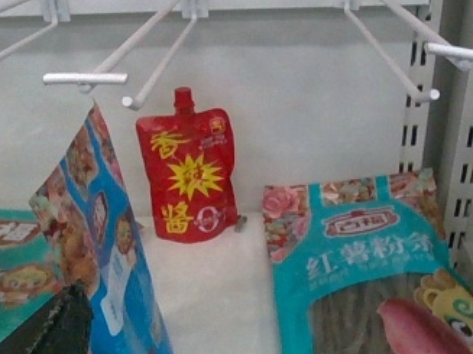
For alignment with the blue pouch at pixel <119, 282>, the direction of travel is left.
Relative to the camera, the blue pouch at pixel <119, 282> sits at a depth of 41.2 centimeters.
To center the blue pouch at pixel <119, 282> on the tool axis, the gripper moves 11.5 centimeters left and 20.5 centimeters down.
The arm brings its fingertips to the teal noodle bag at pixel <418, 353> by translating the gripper 10.6 centimeters right, 27.2 centimeters down and 23.6 centimeters forward.
